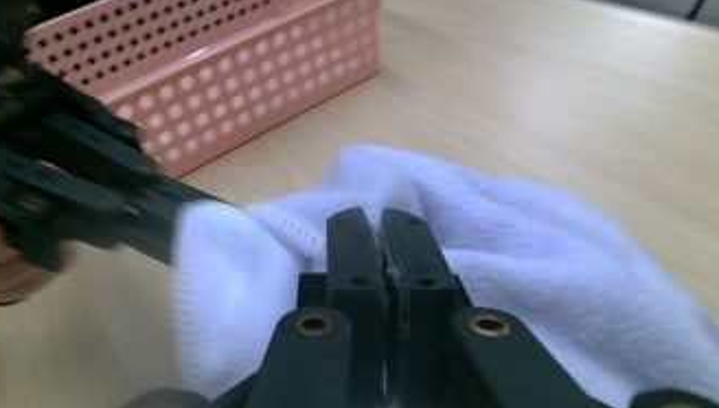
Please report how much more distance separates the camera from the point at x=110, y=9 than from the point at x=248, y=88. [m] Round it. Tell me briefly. Roughly 0.09 m farther from the camera.
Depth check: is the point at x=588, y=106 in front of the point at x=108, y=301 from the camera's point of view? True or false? False
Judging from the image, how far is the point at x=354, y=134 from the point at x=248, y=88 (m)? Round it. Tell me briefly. Around 0.09 m.
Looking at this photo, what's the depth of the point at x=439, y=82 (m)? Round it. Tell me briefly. The point at x=439, y=82 sits about 0.40 m away.
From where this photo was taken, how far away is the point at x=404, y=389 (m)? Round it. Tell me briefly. It's roughly 0.08 m from the lens.
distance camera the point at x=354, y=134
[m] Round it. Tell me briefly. About 0.37 m from the camera.
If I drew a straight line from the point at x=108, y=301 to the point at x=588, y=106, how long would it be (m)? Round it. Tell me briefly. It comes to 0.35 m.
